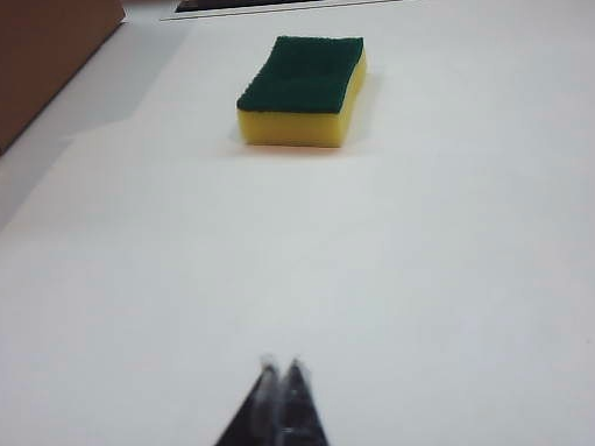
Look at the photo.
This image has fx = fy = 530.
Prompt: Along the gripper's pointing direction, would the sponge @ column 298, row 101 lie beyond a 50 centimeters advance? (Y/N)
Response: N

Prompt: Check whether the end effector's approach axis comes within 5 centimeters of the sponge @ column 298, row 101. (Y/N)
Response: N

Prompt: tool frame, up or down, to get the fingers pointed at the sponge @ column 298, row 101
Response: down

